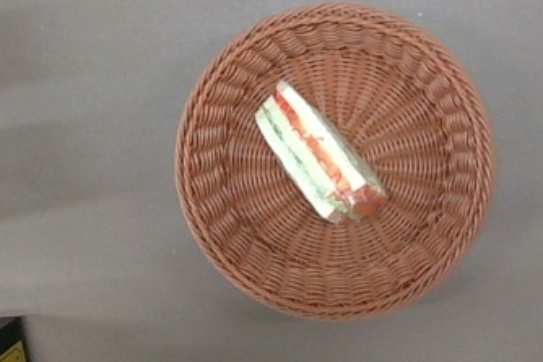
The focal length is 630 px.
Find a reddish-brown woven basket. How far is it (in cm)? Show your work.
Location: (374, 72)
Edge pixels: (223, 50), (446, 273)
Apparent size = sqrt((446 - 223)**2 + (273 - 50)**2) = 315 px
Actual size ~ 29.0 cm
Distance = focal length * actual size / apparent size = 630 * 29.0 / 315 = 58.0 cm
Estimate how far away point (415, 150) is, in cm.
62.0
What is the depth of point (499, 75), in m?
0.622
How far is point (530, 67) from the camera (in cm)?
62.1
